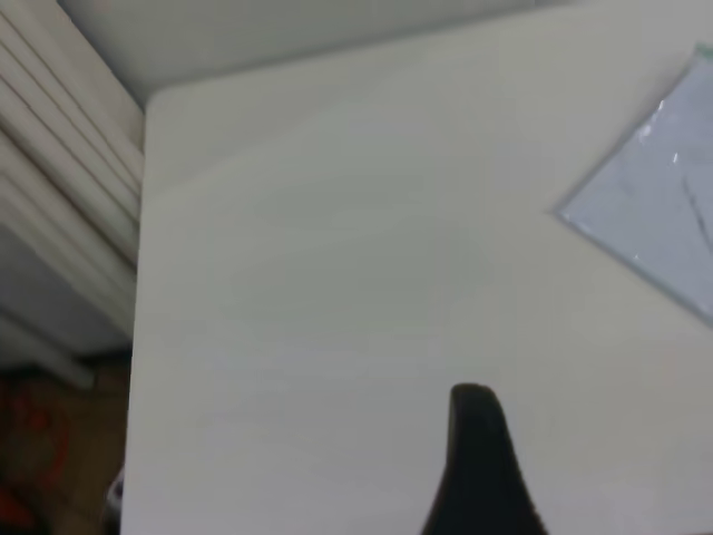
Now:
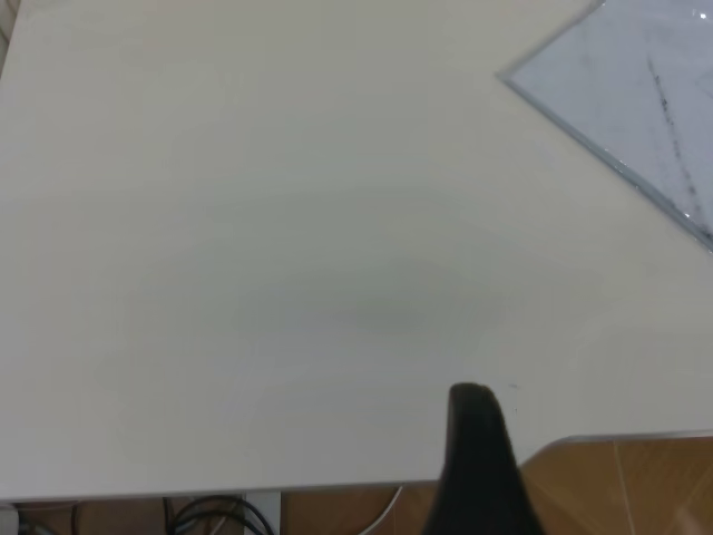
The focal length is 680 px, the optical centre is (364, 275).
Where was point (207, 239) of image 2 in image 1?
[326, 390]
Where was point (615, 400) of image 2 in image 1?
[689, 505]
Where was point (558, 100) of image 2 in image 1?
[605, 228]
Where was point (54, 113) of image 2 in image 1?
[186, 291]
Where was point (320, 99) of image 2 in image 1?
[399, 251]
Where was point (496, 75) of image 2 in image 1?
[549, 211]
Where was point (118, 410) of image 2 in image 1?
out of view
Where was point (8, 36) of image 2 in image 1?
[135, 221]
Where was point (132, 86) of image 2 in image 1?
[244, 259]
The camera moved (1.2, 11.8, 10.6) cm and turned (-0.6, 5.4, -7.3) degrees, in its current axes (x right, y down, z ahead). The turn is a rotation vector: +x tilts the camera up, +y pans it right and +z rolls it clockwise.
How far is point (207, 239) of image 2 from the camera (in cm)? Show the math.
In image 1: (326, 390)
Lens distortion: small
Without the rotation = (326, 390) rotated by (0.6, -5.4, 7.3) degrees = (247, 374)
Parallax in y = 374 - 239 = 135 px
Pixels from centre = 374 - 275 = 99 px
Depth = (focal length * move down - pixels from centre * move ahead) / parallax = (680 * 11.8 - 99 * 10.6) / 135 = (8024 - 1049.4) / 135 = 6974.6 / 135 = 51.7 cm
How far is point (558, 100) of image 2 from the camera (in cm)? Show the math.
In image 1: (605, 228)
Lens distortion: small
Without the rotation = (605, 228) rotated by (0.6, -5.4, 7.3) degrees = (540, 248)
Parallax in y = 248 - 100 = 148 px
Pixels from centre = 248 - 275 = -27 px
Depth = (focal length * move down - pixels from centre * move ahead) / parallax = (680 * 11.8 - (-27) * 10.6) / 148 = (8024 - (-286.2)) / 148 = 8310.2 / 148 = 56.2 cm
